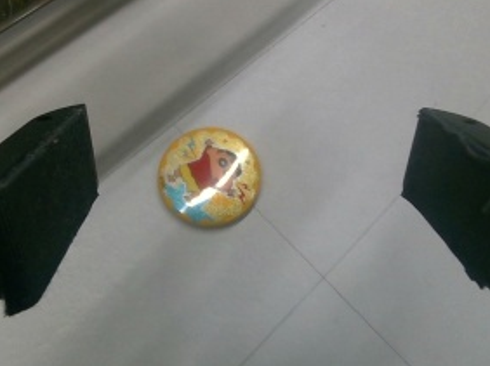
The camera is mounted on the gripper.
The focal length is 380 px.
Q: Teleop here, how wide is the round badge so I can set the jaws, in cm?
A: 4.2 centimeters
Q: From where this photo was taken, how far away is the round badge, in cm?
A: 16.0 centimeters
